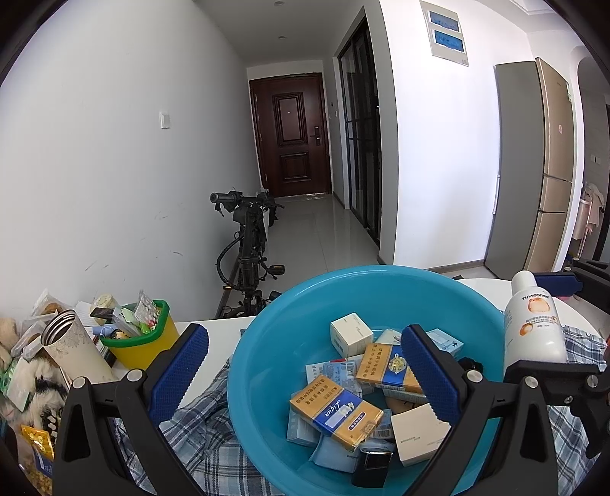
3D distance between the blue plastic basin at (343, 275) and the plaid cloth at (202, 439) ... 31 centimeters.
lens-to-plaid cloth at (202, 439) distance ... 20 centimeters.
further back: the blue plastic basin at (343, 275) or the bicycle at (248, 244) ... The bicycle.
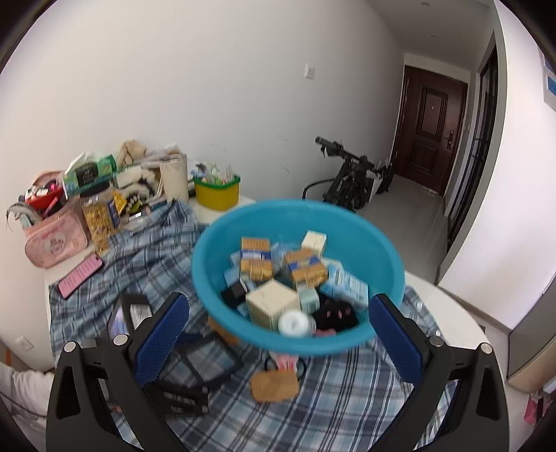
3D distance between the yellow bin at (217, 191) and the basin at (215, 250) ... 26 centimeters.
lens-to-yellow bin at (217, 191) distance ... 57 centimeters.
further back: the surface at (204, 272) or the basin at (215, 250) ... The basin at (215, 250).
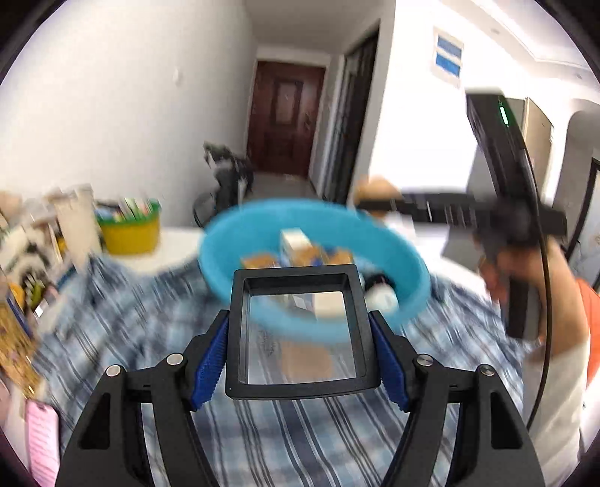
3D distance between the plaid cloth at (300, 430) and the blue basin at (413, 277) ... 26 centimeters.
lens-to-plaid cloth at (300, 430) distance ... 19 centimeters.
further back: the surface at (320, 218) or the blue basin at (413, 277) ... The surface at (320, 218).
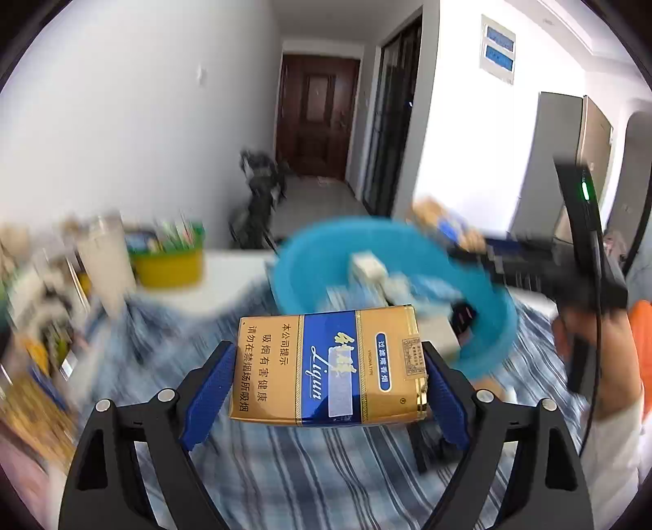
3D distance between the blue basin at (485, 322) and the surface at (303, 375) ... 33 centimeters.
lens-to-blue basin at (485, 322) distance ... 32 centimeters.
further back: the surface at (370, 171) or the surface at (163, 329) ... The surface at (370, 171).
